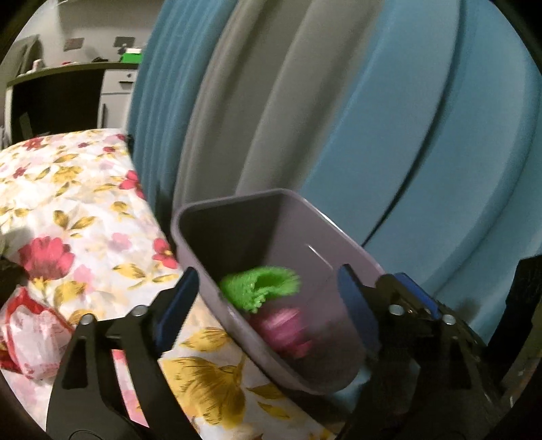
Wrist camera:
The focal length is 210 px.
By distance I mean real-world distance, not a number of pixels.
Q1. Distance of point (305, 83) relative to point (263, 189)?
A1. 20.0 cm

Q2. Point (409, 153) vs point (308, 85): is the first one farther from the camera? Answer yes or no.
A2. No

Q3. How far back from the lens is point (216, 327)?
A3. 16.5 cm

Q4. Is point (259, 93) more than 47 cm from where the picture was taken? Answer yes or no.
A4. No

Q5. What's the camera depth reading for point (147, 154)?
A5. 69.8 cm

Q6. Which one is closer up, point (263, 189) or point (305, 83)?
A6. Point (305, 83)

